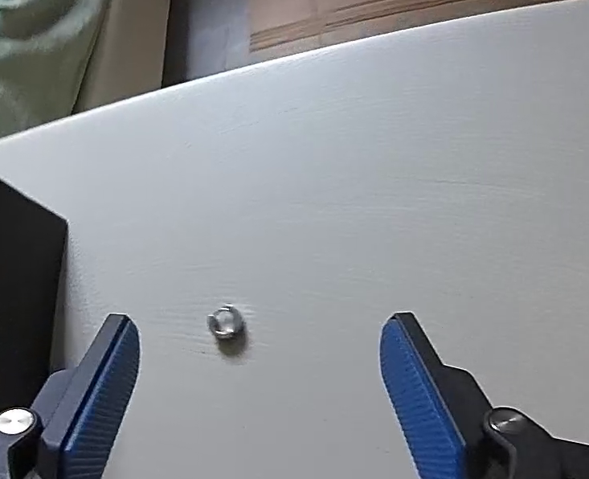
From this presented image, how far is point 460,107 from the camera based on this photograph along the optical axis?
187 millimetres

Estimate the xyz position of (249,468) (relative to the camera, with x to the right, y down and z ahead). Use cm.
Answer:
(-1.5, 8.3, 16.6)

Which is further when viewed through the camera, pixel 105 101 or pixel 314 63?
pixel 105 101

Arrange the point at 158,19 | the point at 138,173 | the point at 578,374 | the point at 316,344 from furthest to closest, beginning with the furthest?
the point at 158,19, the point at 138,173, the point at 316,344, the point at 578,374

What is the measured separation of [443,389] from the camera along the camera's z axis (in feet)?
0.296

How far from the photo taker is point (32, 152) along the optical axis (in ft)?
0.844

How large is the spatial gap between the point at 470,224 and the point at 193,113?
0.138 metres

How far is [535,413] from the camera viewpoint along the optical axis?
14.2 centimetres

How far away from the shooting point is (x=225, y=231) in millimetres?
202

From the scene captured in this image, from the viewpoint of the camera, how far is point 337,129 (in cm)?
20.1

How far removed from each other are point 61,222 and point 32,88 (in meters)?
0.292

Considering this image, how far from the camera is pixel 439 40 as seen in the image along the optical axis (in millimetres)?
199

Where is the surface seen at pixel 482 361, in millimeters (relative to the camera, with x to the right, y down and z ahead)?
(63, 41, 155)

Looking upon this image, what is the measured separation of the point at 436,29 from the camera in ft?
0.661

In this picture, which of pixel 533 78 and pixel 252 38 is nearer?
pixel 533 78

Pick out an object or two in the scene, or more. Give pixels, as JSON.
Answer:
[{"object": "small silver ring", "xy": [225, 321]}]

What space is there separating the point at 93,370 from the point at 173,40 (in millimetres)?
943

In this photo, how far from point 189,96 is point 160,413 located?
5.85 inches
